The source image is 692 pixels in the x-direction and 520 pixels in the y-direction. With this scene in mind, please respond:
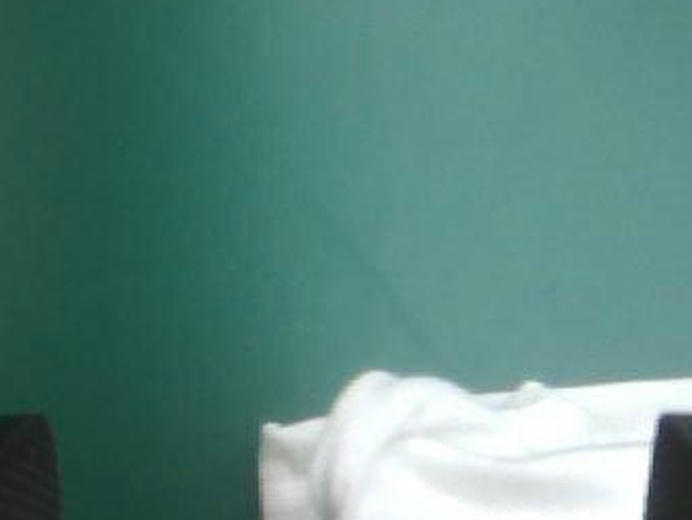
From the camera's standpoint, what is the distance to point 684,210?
0.820 ft

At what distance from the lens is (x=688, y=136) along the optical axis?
0.256 meters

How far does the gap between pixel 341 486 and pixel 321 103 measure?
94mm

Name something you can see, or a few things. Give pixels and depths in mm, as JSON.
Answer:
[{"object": "teal-green cover", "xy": [360, 23], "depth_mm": 263}]

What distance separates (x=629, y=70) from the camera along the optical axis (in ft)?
0.855

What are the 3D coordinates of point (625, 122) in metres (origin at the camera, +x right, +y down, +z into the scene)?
(0.071, -0.035, 0.256)

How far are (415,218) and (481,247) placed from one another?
17 millimetres

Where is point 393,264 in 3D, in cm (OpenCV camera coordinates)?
(1.1, 0.1, 24.5)

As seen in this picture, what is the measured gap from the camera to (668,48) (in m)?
0.263

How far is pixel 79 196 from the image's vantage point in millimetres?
249

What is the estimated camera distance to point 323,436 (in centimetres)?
23.3

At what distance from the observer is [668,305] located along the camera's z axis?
24.3 cm

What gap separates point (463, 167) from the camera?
0.252 meters

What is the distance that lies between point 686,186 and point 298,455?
116 mm

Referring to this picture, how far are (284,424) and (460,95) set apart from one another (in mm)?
94
